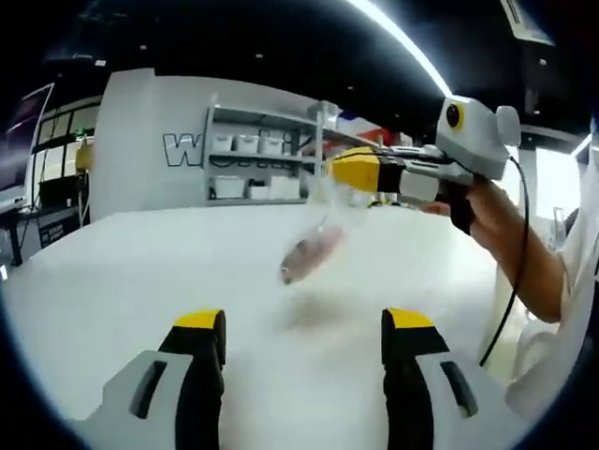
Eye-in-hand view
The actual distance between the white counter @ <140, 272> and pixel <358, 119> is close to 491.7 centimeters.
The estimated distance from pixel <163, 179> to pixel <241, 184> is 112.4 centimeters.
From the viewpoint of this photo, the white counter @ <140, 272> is 21.3 centimeters away.
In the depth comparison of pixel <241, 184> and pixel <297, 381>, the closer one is pixel <297, 381>.
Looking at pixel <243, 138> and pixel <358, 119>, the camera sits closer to pixel <243, 138>.
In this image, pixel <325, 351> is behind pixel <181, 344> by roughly 6.8 centimeters.
